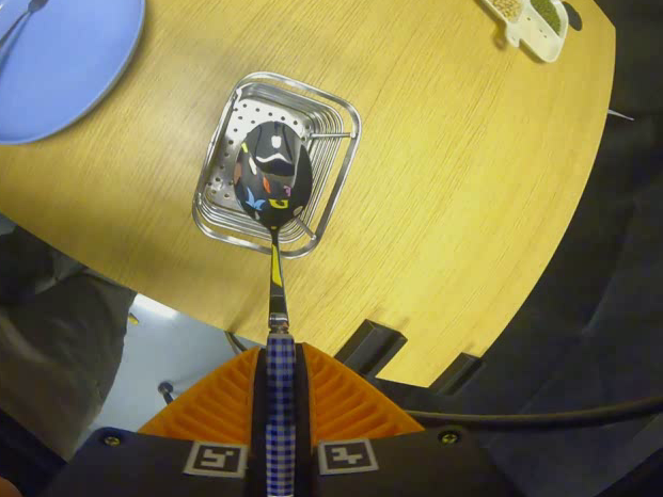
> Which one is more in the foreground, the spot at [113, 204] or the spot at [389, 407]?
the spot at [389, 407]
> Depth reading at the spot at [397, 277]? Use mm.
341 millimeters
> Which of the spot at [538, 373] and the spot at [353, 313] is the camera farther from?
the spot at [538, 373]
> How far is the spot at [327, 257] from me, looking through this camera? Use mm.
312 millimeters
> Distance between the spot at [327, 257] and the spot at [522, 220] please
Use mm.
239 millimeters
> The spot at [538, 373] to the spot at [397, 277], how far? Use mm.
548 millimeters
> What's the z-distance of the spot at [522, 220] from the camera? Use mm.
367 millimeters
